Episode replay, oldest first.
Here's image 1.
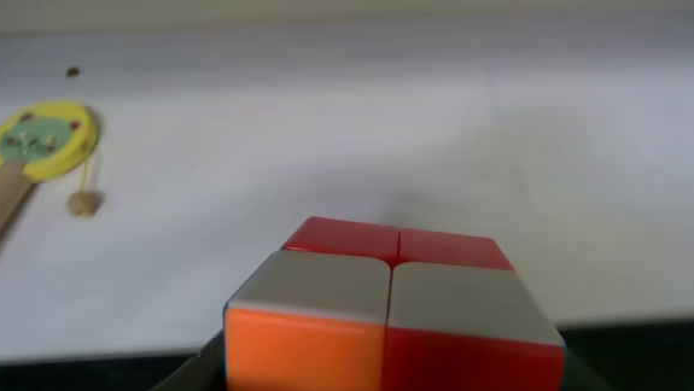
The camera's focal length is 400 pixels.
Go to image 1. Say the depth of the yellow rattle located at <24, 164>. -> 21.0 centimetres
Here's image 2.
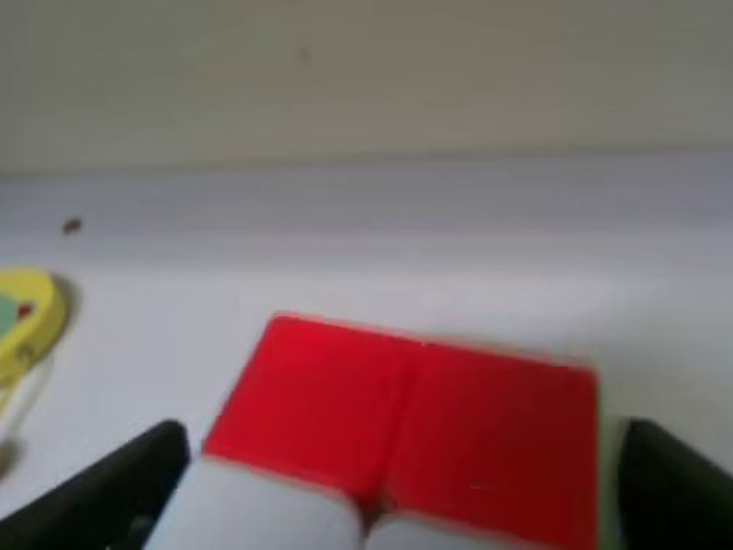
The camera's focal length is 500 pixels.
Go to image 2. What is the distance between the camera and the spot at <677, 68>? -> 18.1 centimetres
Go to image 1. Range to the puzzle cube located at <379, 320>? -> 6.3 centimetres
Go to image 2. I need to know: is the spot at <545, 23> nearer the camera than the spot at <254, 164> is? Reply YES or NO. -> YES
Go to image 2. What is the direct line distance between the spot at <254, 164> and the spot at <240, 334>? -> 9.5 centimetres
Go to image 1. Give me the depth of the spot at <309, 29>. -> 28.2 centimetres
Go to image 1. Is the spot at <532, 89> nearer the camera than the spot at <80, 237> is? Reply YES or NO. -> NO
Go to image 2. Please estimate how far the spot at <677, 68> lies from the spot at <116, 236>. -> 23.0 centimetres
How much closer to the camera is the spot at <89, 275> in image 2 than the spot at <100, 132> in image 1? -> 3.8 centimetres
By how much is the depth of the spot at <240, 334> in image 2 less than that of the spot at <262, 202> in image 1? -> 4.5 centimetres
